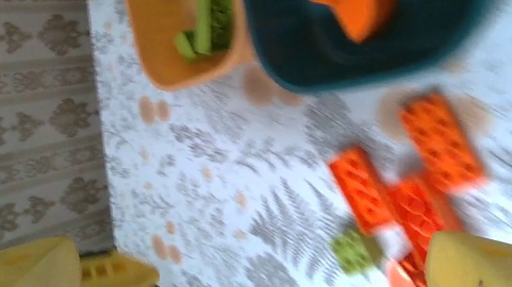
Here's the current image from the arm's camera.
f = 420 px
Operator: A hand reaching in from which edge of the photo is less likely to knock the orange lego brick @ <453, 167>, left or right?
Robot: Left.
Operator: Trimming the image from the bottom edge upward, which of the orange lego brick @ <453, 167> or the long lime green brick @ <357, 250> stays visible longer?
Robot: The orange lego brick.
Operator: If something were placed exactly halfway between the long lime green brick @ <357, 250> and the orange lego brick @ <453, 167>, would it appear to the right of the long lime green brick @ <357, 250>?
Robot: Yes.
